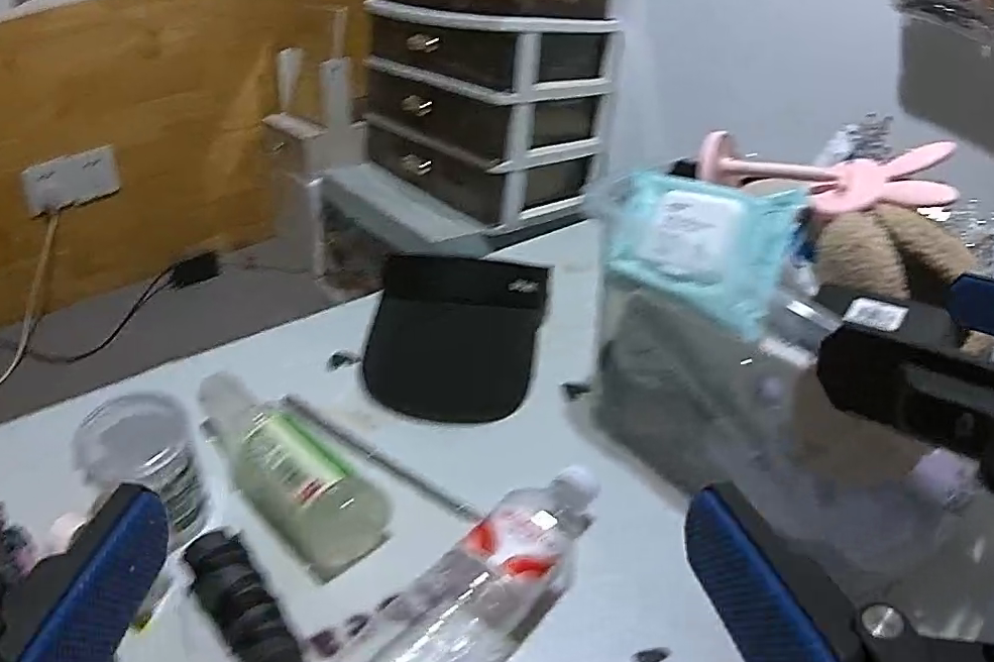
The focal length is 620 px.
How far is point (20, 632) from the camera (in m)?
0.063
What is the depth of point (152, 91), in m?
0.966
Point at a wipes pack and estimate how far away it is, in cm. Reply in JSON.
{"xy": [694, 243], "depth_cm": 39.3}
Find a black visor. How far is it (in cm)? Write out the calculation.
Position in the image: (457, 339)
Edges: (442, 424), (465, 255)
Apparent span = √((465 − 442)² + (424 − 255)²) = 171 px
Real span ≈ 16.0 cm
Distance from the camera = focal length × real span / apparent span = 620 × 16.0 / 171 = 58.0 cm
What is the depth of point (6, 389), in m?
0.826
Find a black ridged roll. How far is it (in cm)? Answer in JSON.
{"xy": [245, 607], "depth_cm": 33.3}
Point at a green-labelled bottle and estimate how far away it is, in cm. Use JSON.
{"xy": [306, 470], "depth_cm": 40.2}
